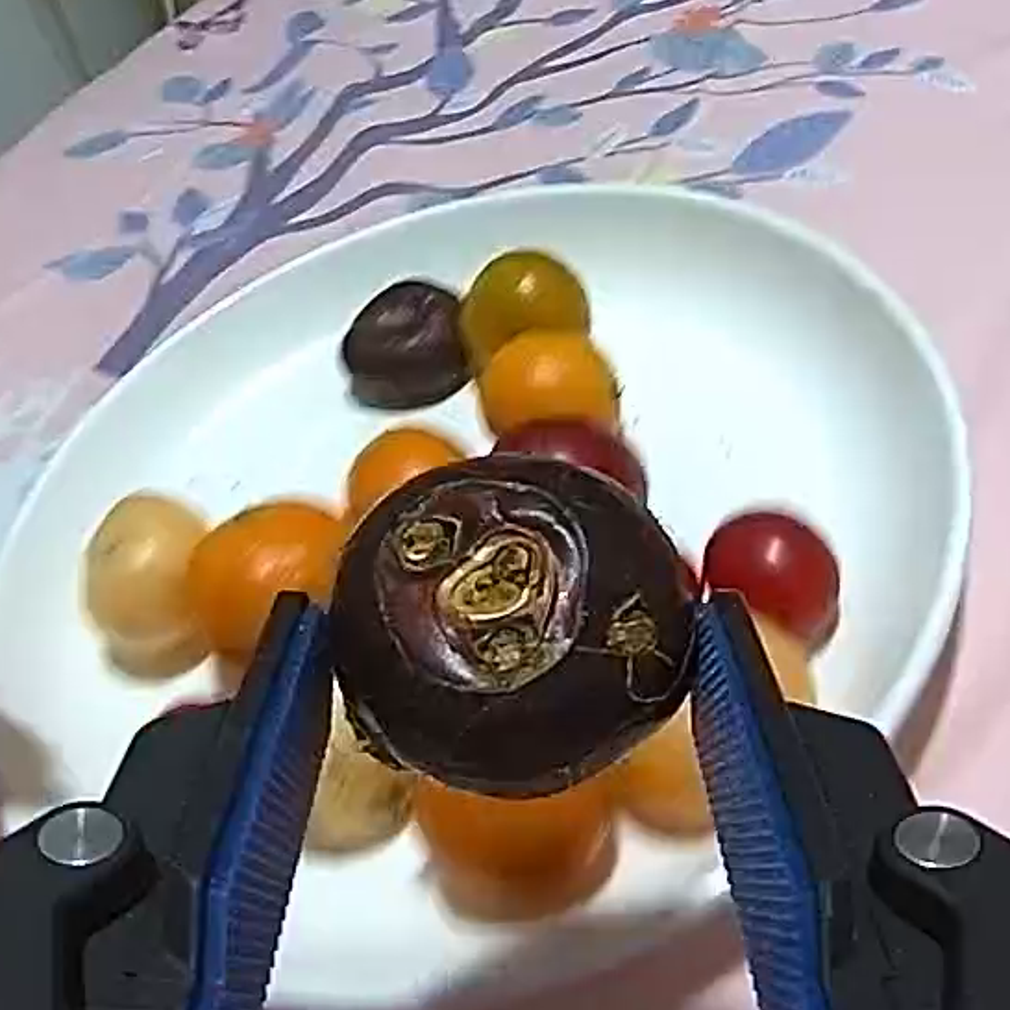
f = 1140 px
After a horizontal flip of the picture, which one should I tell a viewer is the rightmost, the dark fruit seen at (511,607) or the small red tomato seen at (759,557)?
The dark fruit
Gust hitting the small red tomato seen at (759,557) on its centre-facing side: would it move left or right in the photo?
Right
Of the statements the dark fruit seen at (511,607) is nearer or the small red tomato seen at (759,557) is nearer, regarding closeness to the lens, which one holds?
The dark fruit is nearer
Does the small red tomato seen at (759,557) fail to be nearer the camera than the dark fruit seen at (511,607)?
Yes
